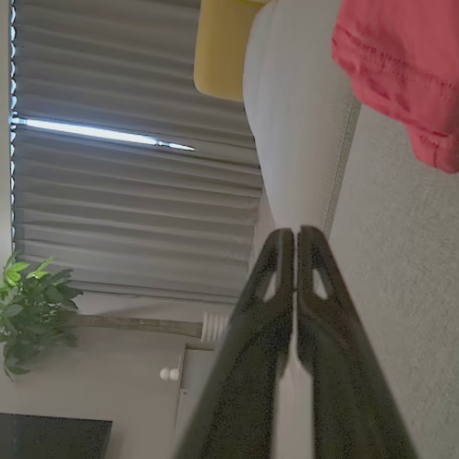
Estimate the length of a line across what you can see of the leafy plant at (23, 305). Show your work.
True size ≈ 68.2 cm
Opposite edges: (3, 267), (47, 348)
Apparent size = √((47 - 3)² + (348 - 267)²) = 92 px
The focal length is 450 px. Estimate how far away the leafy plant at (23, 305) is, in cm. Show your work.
Distance = focal length × true size / apparent size = 450 × 68.2 / 92 = 333.6 cm
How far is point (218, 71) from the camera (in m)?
2.786
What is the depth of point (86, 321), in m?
3.432
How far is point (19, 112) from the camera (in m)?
3.524
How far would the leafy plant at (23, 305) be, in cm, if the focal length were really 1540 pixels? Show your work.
Distance = focal length × true size / apparent size = 1540 × 68.2 / 92 = 1141.6 cm
